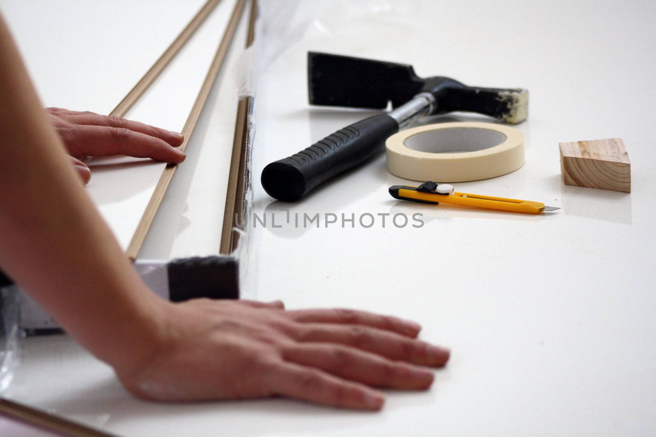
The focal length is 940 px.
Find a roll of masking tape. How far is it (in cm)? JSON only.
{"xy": [454, 151], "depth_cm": 77.4}
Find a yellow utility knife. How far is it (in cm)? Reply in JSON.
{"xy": [464, 198], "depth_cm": 66.3}
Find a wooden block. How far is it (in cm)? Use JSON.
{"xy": [596, 164], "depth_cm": 68.0}
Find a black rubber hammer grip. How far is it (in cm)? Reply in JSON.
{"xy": [327, 157], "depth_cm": 70.0}
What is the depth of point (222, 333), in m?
0.495
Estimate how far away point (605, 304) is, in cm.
55.1
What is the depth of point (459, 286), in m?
0.577
